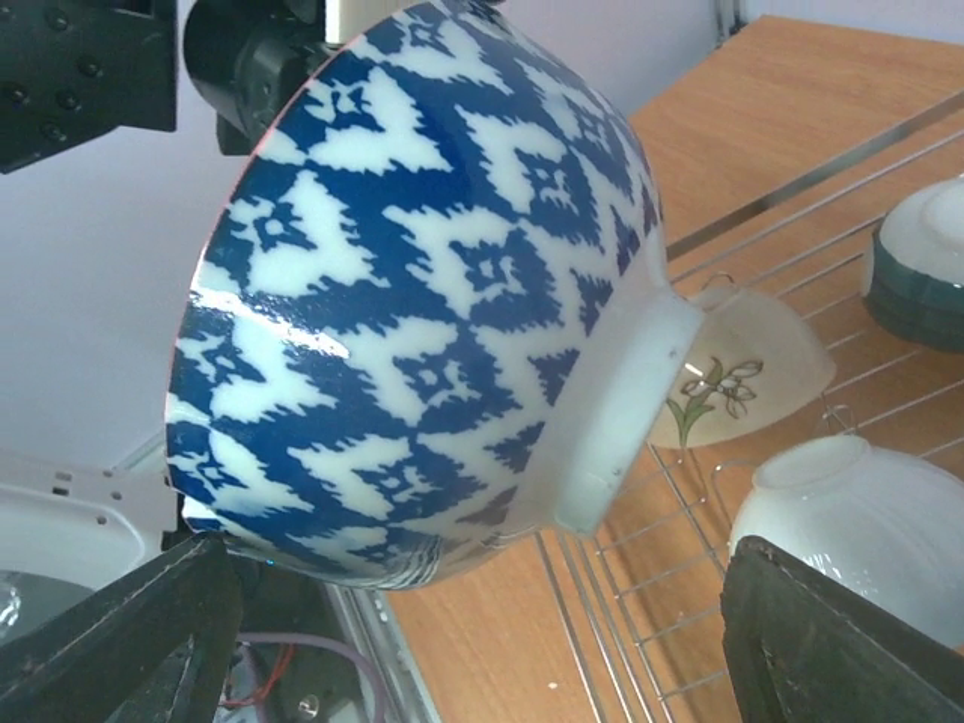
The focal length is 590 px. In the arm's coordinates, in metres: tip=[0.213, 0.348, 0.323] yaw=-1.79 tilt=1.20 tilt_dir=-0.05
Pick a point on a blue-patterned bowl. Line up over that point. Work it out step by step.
Blue-patterned bowl: pixel (437, 338)
Where the gripper would land: (481, 567)
Gap right in the picture ≈ 0.010 m, ignoring height (the point only appears left of the landing spot because of the viewpoint)
Gap up in the picture ≈ 0.014 m
Picture right, in the arm's axes = (cos(yaw), sin(yaw)) = (cos(-1.79), sin(-1.79)) = (-0.217, -0.976)
Picture up, in the arm's axes = (-sin(yaw), cos(yaw)) = (0.976, -0.217)
Move = gap right · picture right + gap up · picture up = 0.010 · (-0.217, -0.976) + 0.014 · (0.976, -0.217) = (0.011, -0.013) m
Target = tip + move = (0.213, 0.348) + (0.011, -0.013) = (0.224, 0.335) m
Length of the move = √(0.011² + (-0.013)²) = 0.017 m
Already lined up (within 0.02 m)? 0.017 < 0.02, so yes
